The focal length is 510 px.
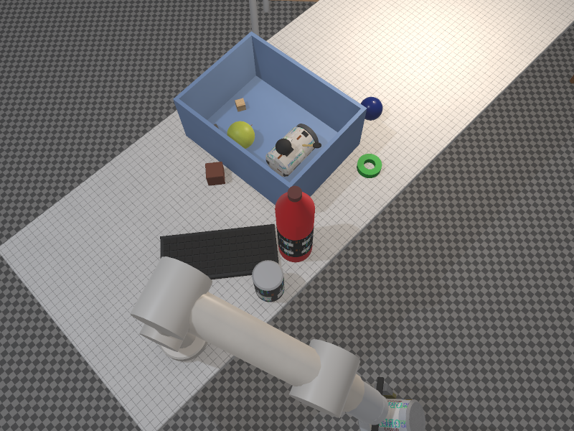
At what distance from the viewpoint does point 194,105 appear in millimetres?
1393

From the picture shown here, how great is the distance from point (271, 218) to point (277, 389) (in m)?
0.721

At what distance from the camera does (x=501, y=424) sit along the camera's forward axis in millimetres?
1710

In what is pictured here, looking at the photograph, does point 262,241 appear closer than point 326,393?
No

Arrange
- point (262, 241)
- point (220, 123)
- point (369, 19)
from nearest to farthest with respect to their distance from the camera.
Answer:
1. point (262, 241)
2. point (220, 123)
3. point (369, 19)

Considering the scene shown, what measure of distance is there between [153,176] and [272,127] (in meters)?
0.366

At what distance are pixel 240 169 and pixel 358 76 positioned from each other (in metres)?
0.493

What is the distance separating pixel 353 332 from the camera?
1845 mm

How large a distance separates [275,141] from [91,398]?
1107mm

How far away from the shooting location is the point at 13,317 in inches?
74.50

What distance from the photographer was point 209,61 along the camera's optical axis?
2.372 m

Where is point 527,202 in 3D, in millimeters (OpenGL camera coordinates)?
(963, 53, -2045)

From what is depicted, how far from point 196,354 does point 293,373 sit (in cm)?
45.9

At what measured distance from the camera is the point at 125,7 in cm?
252.2

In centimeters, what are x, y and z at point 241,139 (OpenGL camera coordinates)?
(-12.4, 20.6, -138.7)

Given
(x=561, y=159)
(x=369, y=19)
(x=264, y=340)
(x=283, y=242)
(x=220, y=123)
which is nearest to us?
(x=264, y=340)

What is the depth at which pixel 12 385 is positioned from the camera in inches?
70.55

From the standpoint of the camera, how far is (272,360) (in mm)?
792

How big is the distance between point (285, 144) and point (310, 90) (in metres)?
0.200

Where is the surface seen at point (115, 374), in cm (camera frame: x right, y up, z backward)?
(-40.6, -37.5, -120.4)

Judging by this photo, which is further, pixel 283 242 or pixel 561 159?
pixel 561 159

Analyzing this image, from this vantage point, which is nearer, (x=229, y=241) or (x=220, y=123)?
(x=229, y=241)

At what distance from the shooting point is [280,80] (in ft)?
4.848
